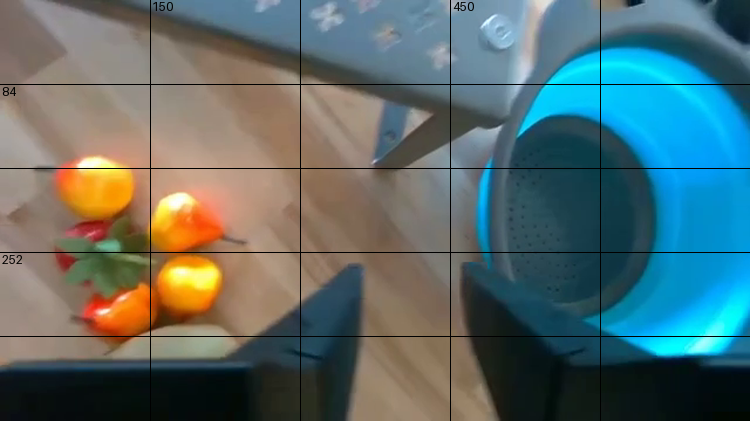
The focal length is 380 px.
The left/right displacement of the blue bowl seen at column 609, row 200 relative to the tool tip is 6.0 inches right.
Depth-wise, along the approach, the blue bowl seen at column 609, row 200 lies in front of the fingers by 6.3 inches.
